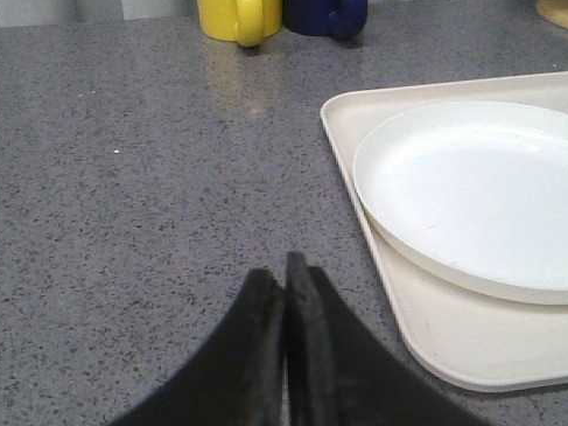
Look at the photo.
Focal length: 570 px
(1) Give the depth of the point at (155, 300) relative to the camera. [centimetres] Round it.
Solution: 30 cm
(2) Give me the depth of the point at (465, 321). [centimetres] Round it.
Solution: 28 cm
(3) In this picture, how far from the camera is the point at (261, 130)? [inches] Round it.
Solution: 17 in
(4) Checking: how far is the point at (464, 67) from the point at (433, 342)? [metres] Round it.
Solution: 0.31 m
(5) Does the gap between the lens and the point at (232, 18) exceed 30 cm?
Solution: yes
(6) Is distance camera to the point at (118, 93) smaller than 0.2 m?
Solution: no
